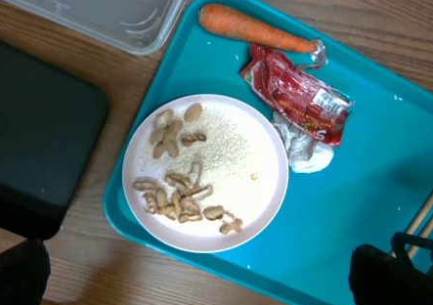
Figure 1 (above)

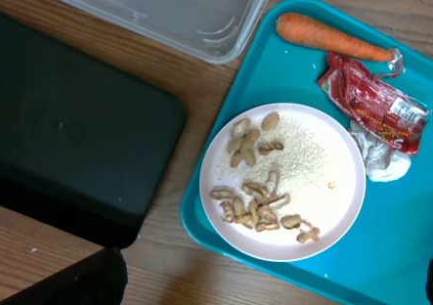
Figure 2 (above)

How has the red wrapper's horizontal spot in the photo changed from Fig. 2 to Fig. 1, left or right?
Left
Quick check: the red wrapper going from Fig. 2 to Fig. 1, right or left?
Left
